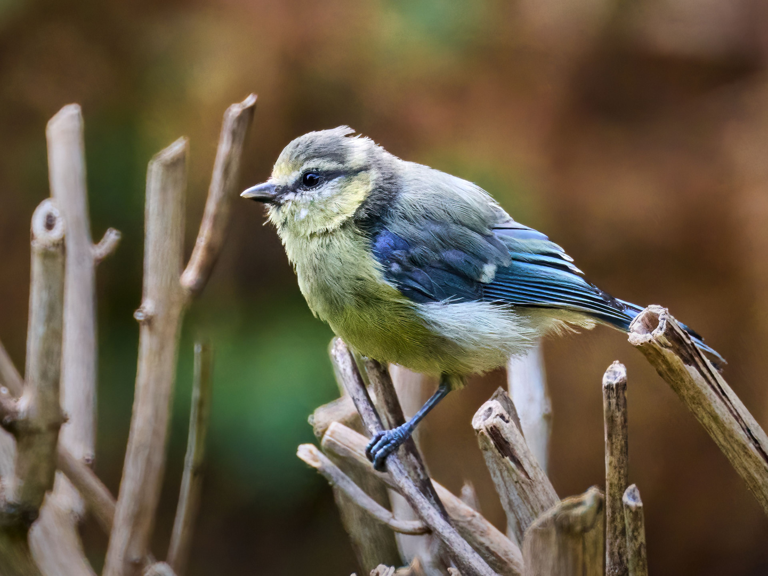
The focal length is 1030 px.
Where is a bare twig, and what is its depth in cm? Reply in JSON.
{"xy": [193, 460], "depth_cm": 23.4}
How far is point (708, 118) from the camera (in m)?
0.322
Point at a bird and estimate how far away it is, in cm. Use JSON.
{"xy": [421, 264], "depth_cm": 25.0}
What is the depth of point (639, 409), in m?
0.320
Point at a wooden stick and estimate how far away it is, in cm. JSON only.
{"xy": [76, 285], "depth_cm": 24.8}
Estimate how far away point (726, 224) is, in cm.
32.2
